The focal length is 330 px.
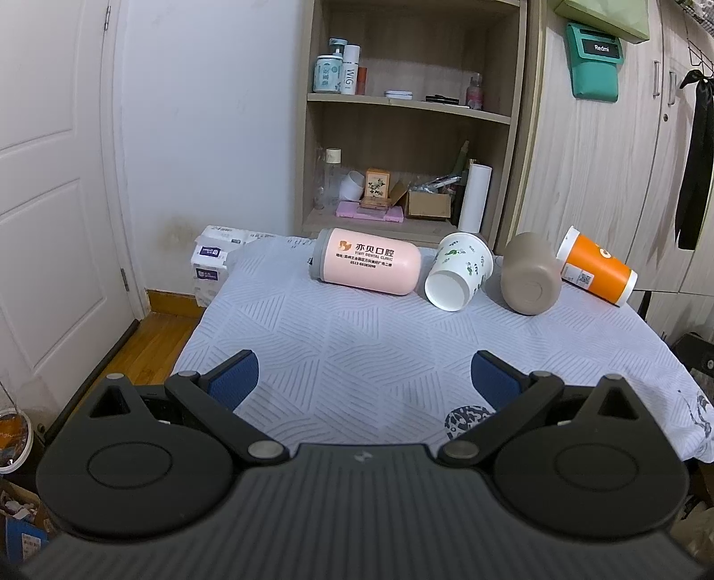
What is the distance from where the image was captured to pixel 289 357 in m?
0.27

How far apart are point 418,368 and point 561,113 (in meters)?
0.65

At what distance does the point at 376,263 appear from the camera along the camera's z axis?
0.35 meters

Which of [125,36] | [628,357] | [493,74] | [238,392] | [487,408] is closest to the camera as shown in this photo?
[238,392]

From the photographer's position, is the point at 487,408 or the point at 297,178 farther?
the point at 297,178

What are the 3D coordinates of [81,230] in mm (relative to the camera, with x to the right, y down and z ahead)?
(-1043, -164, 904)

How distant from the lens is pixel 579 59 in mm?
474

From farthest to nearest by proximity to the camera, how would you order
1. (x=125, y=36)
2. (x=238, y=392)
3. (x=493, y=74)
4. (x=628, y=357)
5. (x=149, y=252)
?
1. (x=149, y=252)
2. (x=125, y=36)
3. (x=493, y=74)
4. (x=628, y=357)
5. (x=238, y=392)

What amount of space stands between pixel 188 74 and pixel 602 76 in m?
1.26

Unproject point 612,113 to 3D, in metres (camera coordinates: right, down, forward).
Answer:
(0.583, -0.374, 0.539)

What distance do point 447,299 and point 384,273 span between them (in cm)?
7.5

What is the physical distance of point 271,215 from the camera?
1172mm

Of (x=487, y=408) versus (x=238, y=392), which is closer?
(x=238, y=392)

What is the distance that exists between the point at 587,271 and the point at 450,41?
784 mm

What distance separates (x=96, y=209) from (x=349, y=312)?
1223 mm

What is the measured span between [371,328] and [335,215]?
585 mm

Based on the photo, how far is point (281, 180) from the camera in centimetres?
111.1

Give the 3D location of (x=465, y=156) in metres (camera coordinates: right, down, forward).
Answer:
(0.315, -0.357, 0.925)

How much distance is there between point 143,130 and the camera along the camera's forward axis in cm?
100.8

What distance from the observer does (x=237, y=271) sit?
396 mm

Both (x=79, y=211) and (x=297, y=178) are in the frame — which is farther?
(x=79, y=211)

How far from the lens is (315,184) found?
0.86 m

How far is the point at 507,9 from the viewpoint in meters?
0.53
